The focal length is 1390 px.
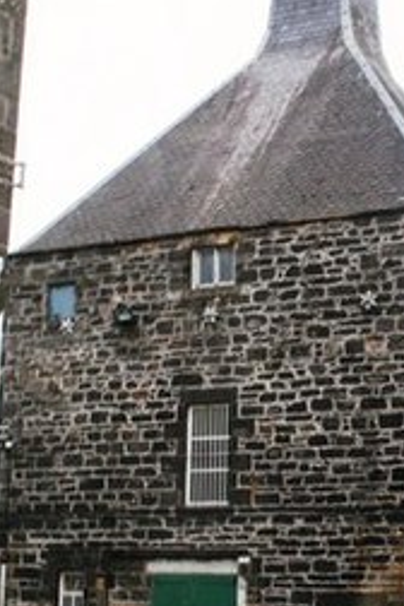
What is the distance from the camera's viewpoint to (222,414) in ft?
78.9

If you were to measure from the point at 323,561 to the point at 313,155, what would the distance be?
24.3 ft

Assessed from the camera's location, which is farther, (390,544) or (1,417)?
(1,417)

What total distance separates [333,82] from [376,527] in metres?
9.30

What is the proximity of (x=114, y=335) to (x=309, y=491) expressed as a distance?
491 cm

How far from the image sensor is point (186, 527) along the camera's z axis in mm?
23704

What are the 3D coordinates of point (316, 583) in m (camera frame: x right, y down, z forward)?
(1.84, 4.53, 22.40)

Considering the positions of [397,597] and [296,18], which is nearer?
[397,597]

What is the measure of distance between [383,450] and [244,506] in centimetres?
263

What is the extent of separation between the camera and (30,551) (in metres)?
25.2

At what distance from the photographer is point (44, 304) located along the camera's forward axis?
26269 mm

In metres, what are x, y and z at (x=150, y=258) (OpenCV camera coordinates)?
(-0.93, -0.80, 25.32)

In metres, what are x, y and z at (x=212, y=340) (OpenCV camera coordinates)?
(0.19, 0.65, 24.27)

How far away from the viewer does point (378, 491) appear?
22.2 metres

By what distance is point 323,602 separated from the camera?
22297mm

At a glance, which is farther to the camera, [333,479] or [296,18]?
[296,18]

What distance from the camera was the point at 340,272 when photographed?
23.3 meters

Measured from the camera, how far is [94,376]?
2534 cm

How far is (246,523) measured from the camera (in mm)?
23191

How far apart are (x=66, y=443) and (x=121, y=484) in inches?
57.6

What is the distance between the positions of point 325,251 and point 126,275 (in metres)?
4.01
